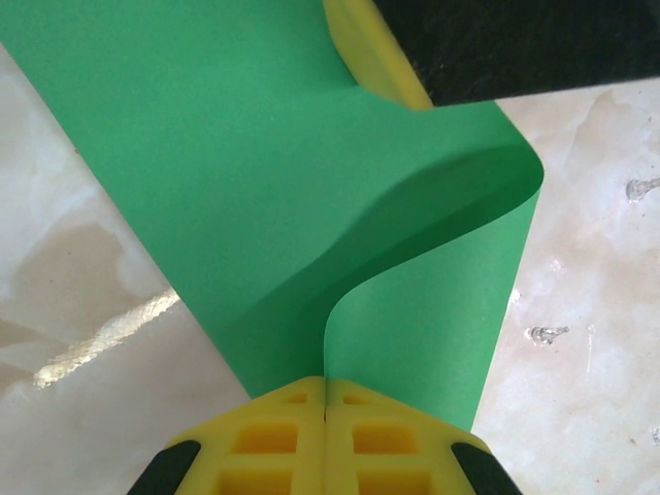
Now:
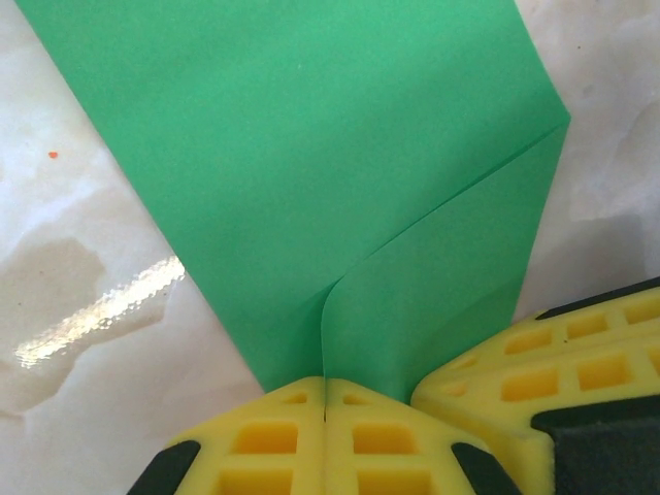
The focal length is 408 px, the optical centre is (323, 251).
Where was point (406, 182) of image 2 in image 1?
[386, 168]
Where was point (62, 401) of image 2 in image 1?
[87, 367]
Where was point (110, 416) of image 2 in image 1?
[129, 380]
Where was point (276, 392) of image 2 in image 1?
on the gripper
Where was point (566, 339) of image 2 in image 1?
moved
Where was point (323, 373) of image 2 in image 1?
on the gripper
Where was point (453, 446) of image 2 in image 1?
on the gripper
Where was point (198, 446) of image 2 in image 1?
on the gripper
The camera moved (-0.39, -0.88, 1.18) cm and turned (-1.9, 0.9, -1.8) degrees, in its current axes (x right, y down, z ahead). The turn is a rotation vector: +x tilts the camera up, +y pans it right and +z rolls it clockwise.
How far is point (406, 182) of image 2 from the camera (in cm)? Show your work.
Same point in image 1: (386, 168)
Lens distortion: small
With the camera's turn undone = (386, 168) rotated by (1.9, -0.9, 1.8) degrees = (383, 156)
Shift in y = 156 - 182 = -26 px
Pixels from centre = 156 - 251 = -95 px
Depth = (focal length * move down - pixels from centre * move ahead) / shift = (408 * (-0.88) - (-95) * 1.18) / (-26) = (-359.04 - (-112.1)) / (-26) = -246.94 / (-26) = 9.5 cm
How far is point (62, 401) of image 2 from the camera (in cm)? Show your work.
Same point in image 1: (87, 367)
Lens distortion: small
With the camera's turn undone = (87, 367) rotated by (1.9, -0.9, 1.8) degrees = (77, 346)
Shift in y = 346 - 401 = -55 px
Pixels from centre = 346 - 251 = 95 px
Depth = (focal length * move down - pixels from centre * move ahead) / shift = (408 * (-0.88) - 95 * 1.18) / (-55) = (-359.04 - 112.1) / (-55) = -471.14 / (-55) = 8.6 cm
